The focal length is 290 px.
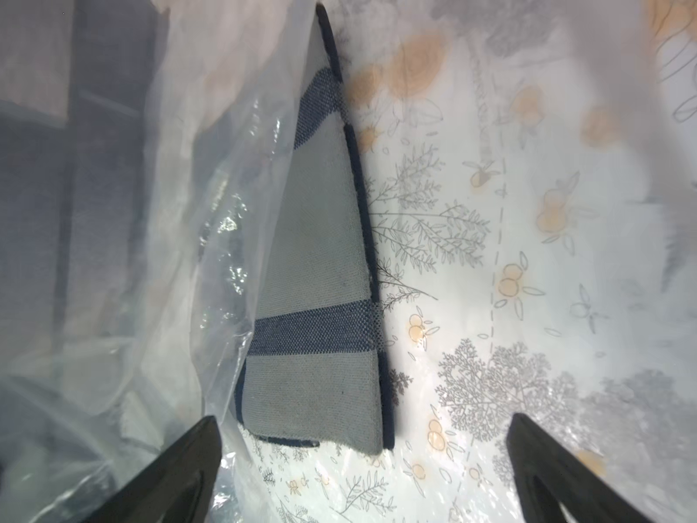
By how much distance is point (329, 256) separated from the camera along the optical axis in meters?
0.22

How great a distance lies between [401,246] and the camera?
194mm

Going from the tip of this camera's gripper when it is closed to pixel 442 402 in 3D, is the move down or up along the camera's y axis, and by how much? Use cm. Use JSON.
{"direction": "down", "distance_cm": 2.8}

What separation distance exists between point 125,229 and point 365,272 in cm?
49.9

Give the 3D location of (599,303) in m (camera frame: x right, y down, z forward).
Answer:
(0.115, 0.018, 0.129)

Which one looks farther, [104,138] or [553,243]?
[104,138]

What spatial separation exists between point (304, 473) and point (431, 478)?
0.390 ft

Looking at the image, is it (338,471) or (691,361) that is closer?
(691,361)

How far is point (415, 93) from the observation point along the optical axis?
0.19 m

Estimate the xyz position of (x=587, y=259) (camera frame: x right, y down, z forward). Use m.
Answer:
(0.112, -0.001, 0.132)

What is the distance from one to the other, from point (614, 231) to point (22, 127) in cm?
64.6

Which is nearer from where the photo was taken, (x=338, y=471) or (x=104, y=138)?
(x=338, y=471)

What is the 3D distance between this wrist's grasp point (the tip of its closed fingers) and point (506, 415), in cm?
10.1

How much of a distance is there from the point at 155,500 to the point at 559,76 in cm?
21.7

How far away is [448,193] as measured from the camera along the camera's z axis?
0.574ft

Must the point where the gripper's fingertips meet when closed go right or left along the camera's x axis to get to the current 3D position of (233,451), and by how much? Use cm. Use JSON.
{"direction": "left", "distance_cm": 12.3}

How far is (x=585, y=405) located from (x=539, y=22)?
17.8 centimetres

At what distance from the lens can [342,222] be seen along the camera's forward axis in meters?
0.21

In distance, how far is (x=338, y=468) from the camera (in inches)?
8.76

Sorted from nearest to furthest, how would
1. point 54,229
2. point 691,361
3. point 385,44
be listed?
point 691,361 < point 385,44 < point 54,229

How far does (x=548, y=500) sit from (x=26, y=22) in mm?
683

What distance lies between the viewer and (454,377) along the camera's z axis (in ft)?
0.56

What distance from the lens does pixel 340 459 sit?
0.726 feet

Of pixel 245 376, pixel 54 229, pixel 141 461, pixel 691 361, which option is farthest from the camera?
pixel 54 229

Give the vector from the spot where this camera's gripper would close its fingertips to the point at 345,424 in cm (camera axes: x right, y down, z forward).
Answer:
(-0.6, 5.0, 10.0)

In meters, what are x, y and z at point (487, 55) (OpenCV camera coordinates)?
(0.079, -0.109, 0.163)

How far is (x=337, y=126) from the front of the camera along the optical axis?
219 mm
